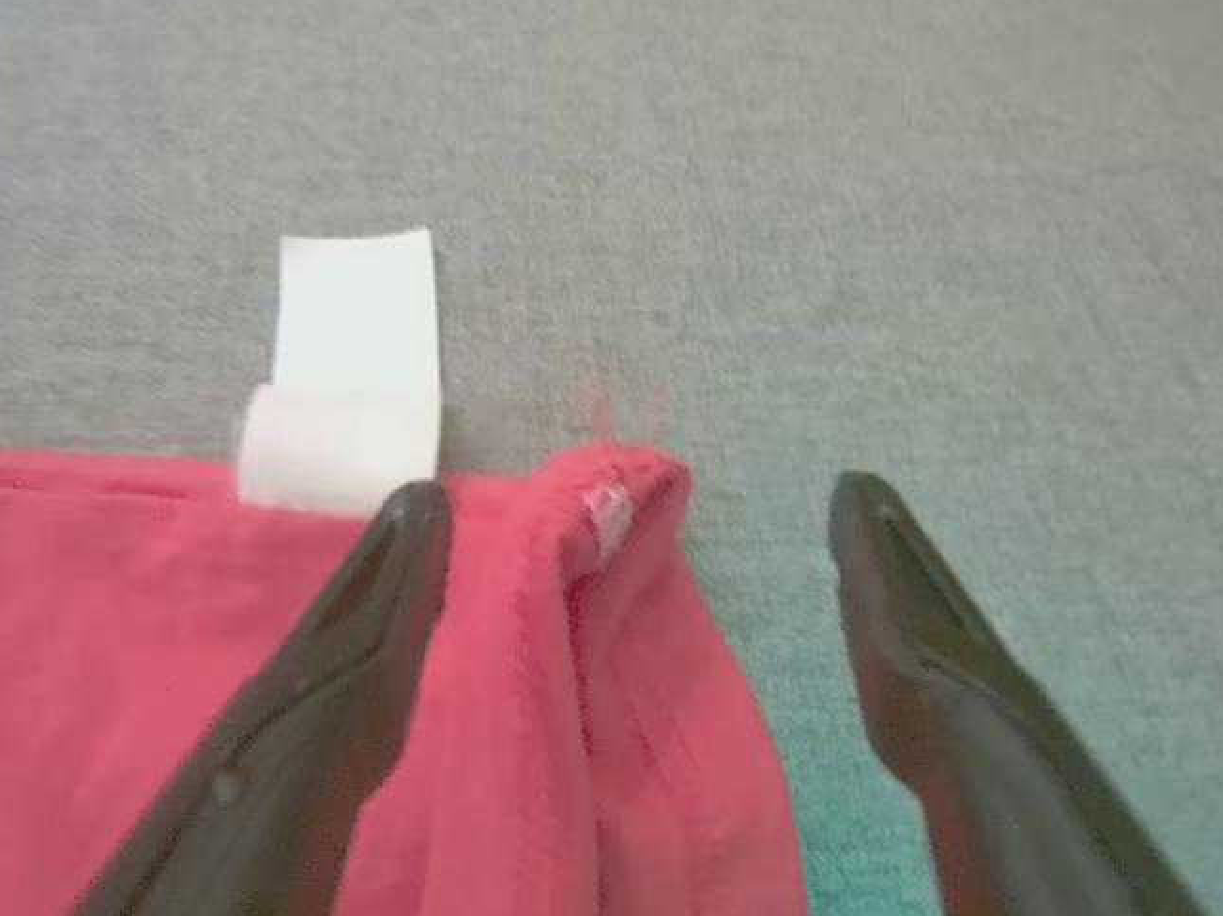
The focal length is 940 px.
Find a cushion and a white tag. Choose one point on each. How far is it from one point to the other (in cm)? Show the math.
Cushion: at (1094, 205), depth ≈ 19.0 cm
White tag: at (348, 415), depth ≈ 13.6 cm
Difference in the image plane ≈ 14.2 cm
Depth difference = 19.0 − 13.6 = 5.4 cm
Straight-line distance = √(difference in the image plane² + depth difference²) = √(14.2² + 5.4²) = 15.2 cm
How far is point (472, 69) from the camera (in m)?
0.19
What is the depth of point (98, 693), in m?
0.12
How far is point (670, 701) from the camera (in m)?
0.12
